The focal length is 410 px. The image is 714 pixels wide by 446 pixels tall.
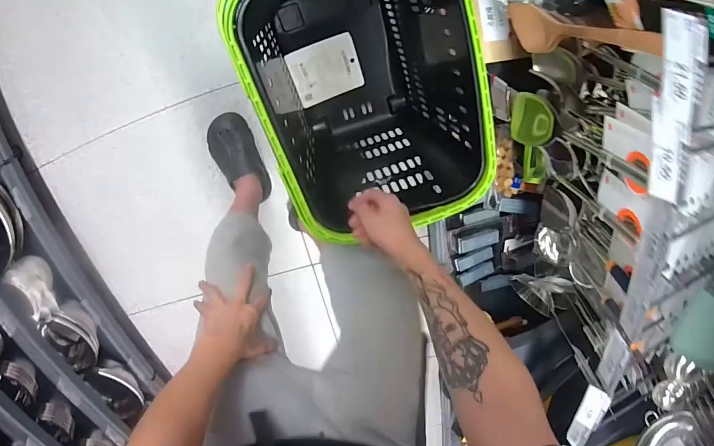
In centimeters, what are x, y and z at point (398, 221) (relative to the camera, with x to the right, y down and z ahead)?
(5.6, -0.3, 56.0)

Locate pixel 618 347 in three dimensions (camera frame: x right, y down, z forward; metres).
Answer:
(0.350, 0.149, 0.447)

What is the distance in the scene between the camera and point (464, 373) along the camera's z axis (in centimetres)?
37.7

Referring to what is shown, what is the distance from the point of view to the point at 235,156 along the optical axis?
99.0 cm

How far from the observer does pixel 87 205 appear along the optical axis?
1.027 metres

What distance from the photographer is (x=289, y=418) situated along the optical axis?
1.643 ft

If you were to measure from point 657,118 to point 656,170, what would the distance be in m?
0.054

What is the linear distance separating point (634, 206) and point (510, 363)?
34.5 centimetres

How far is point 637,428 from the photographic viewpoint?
0.687 meters

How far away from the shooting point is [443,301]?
440 mm

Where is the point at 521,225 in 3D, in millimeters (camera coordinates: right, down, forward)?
(473, -3, 1121)

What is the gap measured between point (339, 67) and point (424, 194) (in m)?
0.382

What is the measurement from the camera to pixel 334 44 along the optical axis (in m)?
0.899

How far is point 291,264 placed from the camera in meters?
1.268

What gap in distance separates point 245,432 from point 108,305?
2.998ft

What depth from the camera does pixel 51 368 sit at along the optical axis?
2.670 ft

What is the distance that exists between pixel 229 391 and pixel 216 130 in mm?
699
